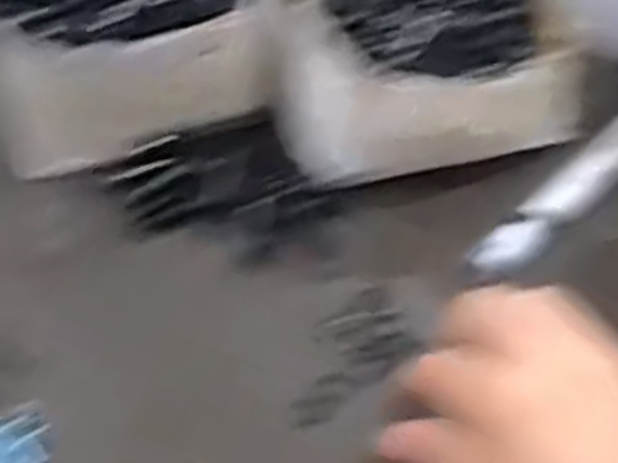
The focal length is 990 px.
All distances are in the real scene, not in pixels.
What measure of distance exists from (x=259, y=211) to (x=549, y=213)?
14.2 cm

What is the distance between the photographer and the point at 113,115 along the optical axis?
1.629 feet

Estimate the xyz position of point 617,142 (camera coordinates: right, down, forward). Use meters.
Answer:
(0.162, -0.047, 0.513)

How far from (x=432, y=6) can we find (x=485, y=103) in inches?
2.58

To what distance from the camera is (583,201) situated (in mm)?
489

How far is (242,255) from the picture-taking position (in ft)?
1.571

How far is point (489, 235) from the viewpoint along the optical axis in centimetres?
47.6

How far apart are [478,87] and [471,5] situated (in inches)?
2.43

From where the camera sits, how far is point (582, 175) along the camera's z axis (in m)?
0.503

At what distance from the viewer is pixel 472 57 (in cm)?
48.5

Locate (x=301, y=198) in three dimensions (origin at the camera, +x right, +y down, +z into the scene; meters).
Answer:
(-0.003, -0.016, 0.490)

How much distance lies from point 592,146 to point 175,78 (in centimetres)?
21.8

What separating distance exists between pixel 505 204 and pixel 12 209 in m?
0.422

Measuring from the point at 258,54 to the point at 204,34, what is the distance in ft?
0.120

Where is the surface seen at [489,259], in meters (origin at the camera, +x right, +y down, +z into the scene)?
(0.086, 0.013, 0.468)

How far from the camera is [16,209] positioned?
763 millimetres

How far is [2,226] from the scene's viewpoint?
2.530 ft

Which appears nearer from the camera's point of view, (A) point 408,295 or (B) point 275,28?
(A) point 408,295

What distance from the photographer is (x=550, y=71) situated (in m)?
0.490
